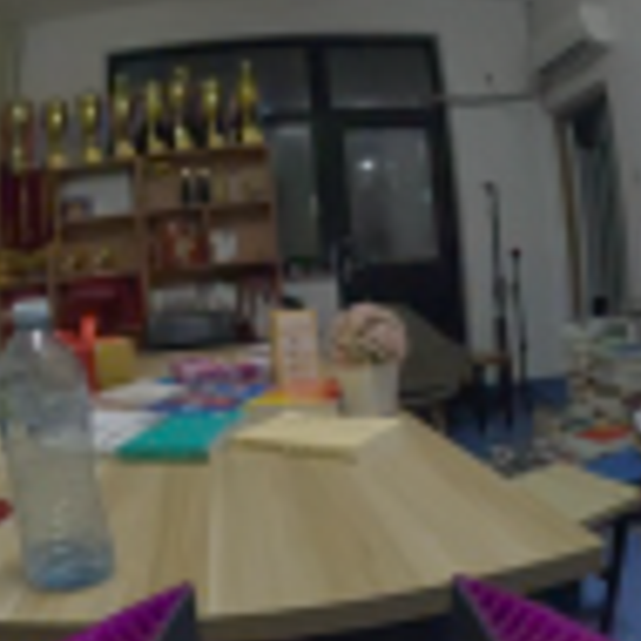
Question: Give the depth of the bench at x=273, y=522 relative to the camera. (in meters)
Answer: around 0.50 m

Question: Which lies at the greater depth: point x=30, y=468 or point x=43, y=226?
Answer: point x=43, y=226

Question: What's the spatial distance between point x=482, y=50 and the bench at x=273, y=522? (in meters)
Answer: around 4.32 m

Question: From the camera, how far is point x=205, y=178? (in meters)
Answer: around 3.57 m

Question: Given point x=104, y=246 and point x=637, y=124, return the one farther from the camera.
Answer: point x=104, y=246

